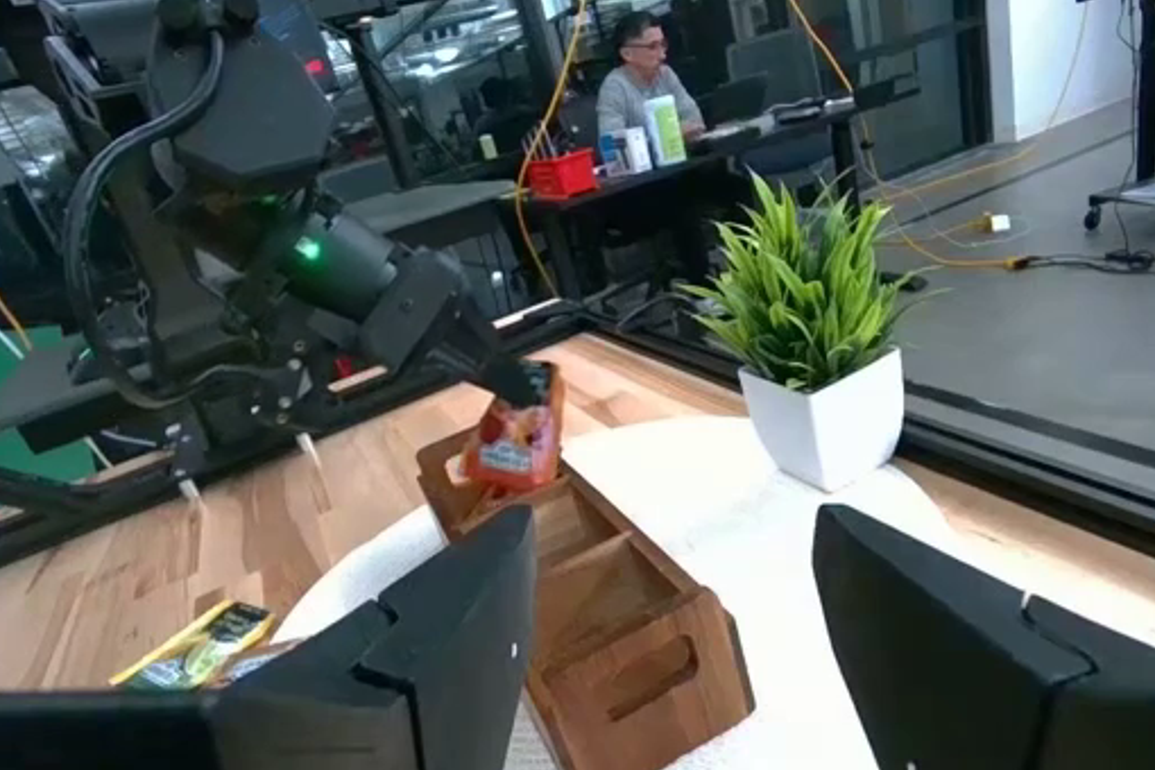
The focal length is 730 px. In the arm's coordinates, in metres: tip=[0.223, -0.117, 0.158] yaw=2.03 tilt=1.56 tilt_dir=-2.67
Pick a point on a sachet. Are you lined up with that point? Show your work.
Sachet: at (519, 442)
Spot straight below the gripper: below the picture
Gap right in the picture ≈ -0.093 m
Gap up in the picture ≈ 0.283 m
Picture right, in the arm's axes = (cos(yaw), sin(yaw)) = (cos(2.03), sin(2.03)) = (-0.443, 0.896)
Picture up, in the arm's axes = (-sin(yaw), cos(yaw)) = (-0.896, -0.443)
Move = gap right × picture right + gap up × picture up = -0.093 × (-0.443, 0.896) + 0.283 × (-0.896, -0.443) = (-0.212, -0.209) m
Target = tip + move = (0.223, -0.117) + (-0.212, -0.209) = (0.011, -0.326) m
Length of the move = √((-0.212)² + (-0.209)²) = 0.298 m
Lined up (within 0.02 m)? 0.298 ≥ 0.02, so no
